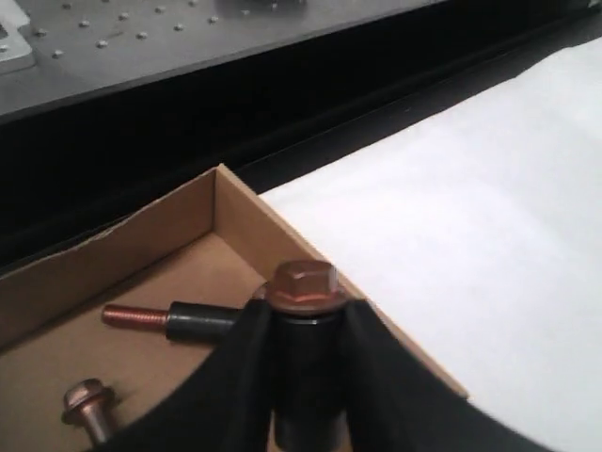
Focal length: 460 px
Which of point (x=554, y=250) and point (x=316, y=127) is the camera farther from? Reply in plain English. In this photo, of point (x=554, y=250) and point (x=316, y=127), the more distant one is point (x=316, y=127).
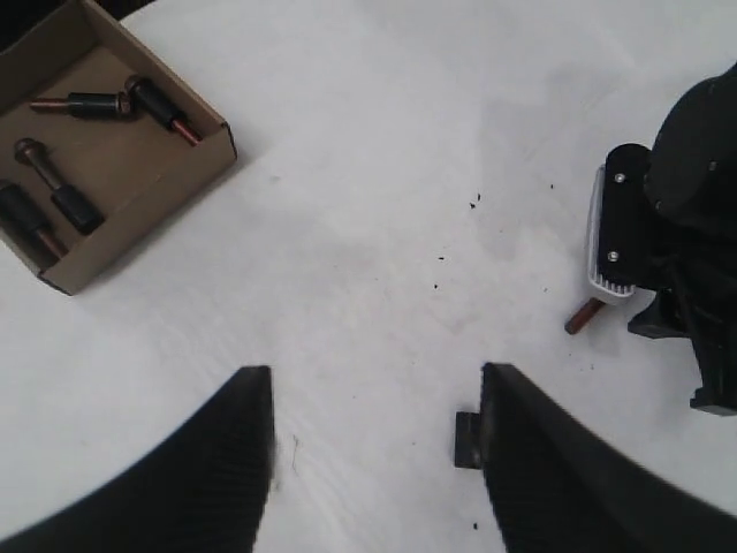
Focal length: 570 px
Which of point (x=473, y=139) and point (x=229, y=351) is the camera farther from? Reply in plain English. In this photo, of point (x=473, y=139) and point (x=229, y=351), the more distant one is point (x=473, y=139).
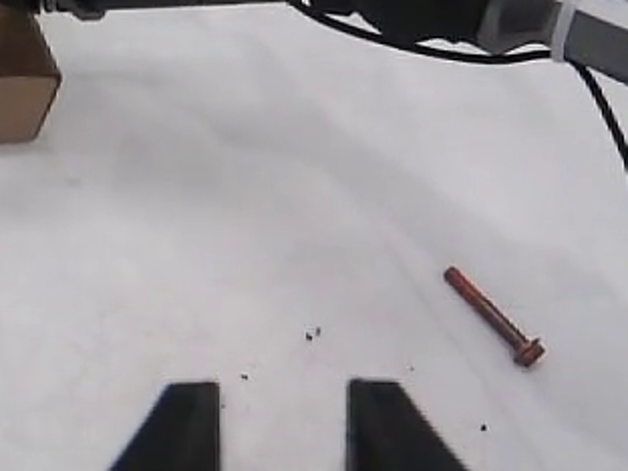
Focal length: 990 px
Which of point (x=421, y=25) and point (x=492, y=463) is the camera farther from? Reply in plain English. In this photo, of point (x=421, y=25) and point (x=492, y=463), the more distant one is point (x=492, y=463).
